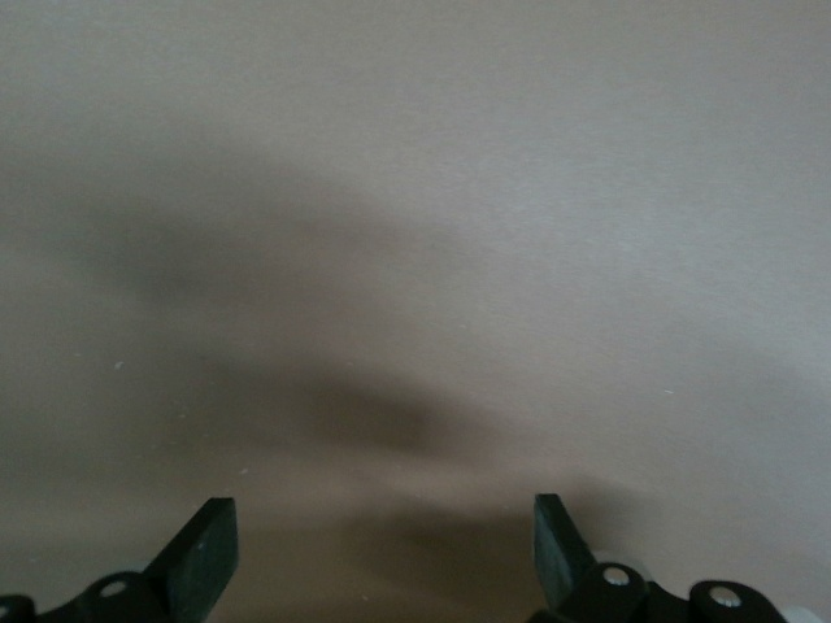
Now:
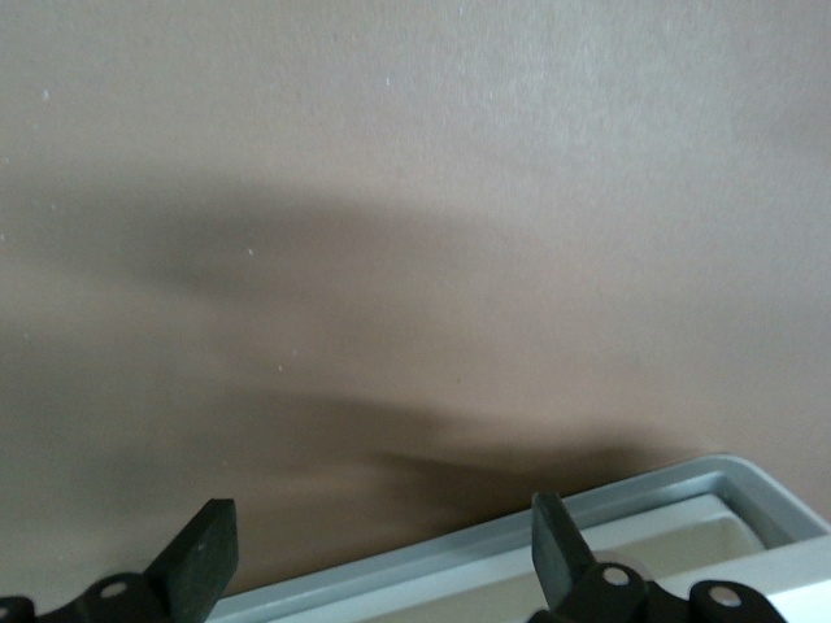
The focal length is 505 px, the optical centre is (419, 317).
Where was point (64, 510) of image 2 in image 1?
out of view
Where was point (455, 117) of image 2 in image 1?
hidden
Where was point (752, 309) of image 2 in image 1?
out of view
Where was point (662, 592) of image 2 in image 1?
on the gripper
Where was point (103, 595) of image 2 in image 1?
on the gripper
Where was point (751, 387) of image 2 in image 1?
out of view
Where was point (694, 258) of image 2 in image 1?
out of view
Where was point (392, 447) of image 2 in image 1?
out of view
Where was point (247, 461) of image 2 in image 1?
out of view
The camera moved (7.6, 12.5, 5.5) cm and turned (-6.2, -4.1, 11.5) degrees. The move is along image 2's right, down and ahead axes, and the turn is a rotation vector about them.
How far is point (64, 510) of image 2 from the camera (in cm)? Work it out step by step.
Match in image 1: out of view, so can't triangulate
Depth by eye: about 21.3 cm
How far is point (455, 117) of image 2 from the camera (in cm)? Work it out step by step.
Match in image 1: hidden, so can't triangulate
Depth by eye: about 16.6 cm
